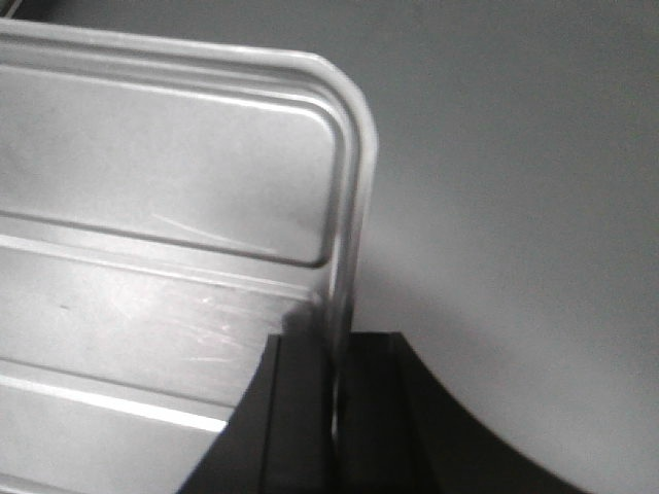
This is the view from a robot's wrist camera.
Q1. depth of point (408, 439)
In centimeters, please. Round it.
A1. Roughly 8cm.

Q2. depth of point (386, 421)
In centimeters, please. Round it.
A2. Roughly 8cm.

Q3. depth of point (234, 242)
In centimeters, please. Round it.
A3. Roughly 12cm.

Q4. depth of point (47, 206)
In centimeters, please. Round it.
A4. Roughly 13cm.

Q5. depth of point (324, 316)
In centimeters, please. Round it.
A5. Roughly 11cm.

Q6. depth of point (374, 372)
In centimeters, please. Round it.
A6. Roughly 9cm.

